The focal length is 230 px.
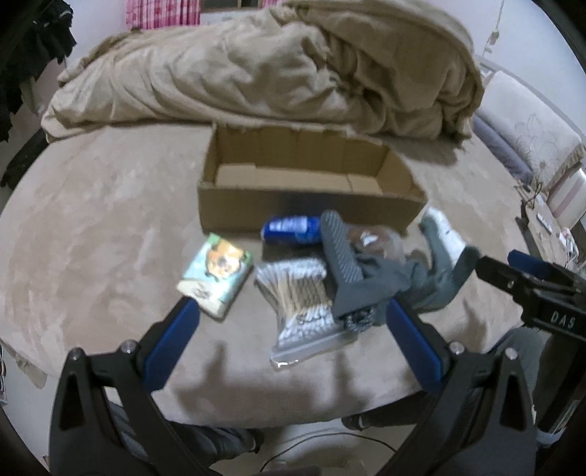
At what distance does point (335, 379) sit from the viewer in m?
0.176

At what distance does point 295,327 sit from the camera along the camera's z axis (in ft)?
0.548

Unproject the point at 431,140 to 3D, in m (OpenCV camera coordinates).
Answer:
(0.416, -0.286, 0.528)

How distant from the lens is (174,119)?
0.371 m

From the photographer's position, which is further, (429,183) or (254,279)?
(429,183)

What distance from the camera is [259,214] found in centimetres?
21.2

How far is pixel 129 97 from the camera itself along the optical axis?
0.306 m

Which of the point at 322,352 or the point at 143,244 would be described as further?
the point at 143,244

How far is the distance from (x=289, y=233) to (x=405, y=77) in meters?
0.371

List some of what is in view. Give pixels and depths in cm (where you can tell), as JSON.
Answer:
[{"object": "clear packet", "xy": [374, 238]}, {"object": "blue tube", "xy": [289, 229], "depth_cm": 19.1}, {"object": "crumpled beige duvet", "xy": [256, 70], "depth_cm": 30.2}, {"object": "cartoon-print packet", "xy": [216, 280], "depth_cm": 17.9}, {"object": "dark patterned sock", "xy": [341, 256], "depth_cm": 18.4}]

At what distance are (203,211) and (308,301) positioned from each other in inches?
4.93

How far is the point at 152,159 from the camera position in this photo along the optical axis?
0.975 ft

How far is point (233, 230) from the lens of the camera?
232 mm

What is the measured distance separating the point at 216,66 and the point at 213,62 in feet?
0.040

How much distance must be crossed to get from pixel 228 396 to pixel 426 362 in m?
0.162

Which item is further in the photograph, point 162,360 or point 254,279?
point 254,279

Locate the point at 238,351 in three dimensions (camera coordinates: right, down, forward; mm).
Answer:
(-46, 100, 174)

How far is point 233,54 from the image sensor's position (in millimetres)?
296
